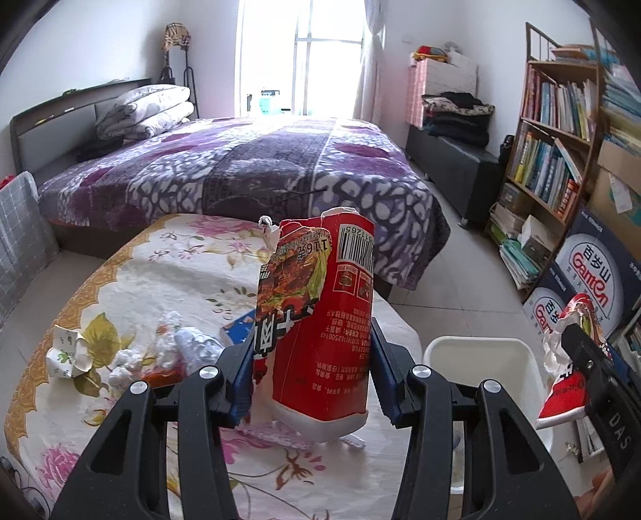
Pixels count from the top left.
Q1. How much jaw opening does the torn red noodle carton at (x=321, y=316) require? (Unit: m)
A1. 0.045 metres

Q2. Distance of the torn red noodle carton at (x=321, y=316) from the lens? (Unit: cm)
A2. 8.4 centimetres

